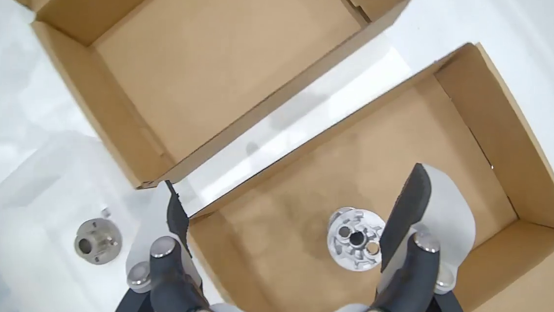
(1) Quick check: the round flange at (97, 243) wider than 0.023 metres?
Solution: yes
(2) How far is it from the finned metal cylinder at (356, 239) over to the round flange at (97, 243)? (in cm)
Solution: 29.2 centimetres
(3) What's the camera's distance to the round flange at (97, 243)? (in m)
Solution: 0.262 metres
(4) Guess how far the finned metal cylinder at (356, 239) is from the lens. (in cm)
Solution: 23.2 centimetres
